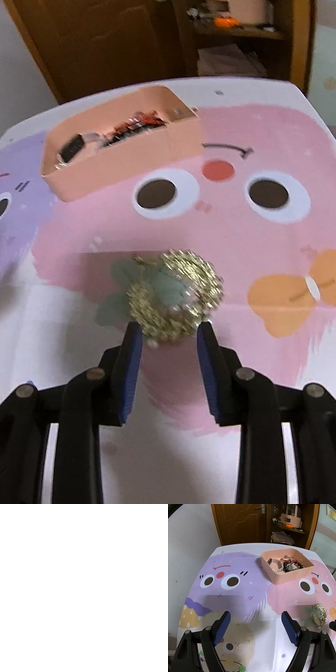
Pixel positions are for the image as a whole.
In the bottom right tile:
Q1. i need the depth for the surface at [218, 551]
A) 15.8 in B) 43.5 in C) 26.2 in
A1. A

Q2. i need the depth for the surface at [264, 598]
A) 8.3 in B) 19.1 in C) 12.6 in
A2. A

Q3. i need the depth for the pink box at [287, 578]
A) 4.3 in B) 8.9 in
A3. B

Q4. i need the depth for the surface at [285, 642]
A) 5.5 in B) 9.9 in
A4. A

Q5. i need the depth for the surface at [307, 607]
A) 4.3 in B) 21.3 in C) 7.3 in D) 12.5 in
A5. C

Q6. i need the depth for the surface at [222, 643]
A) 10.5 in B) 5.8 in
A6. B

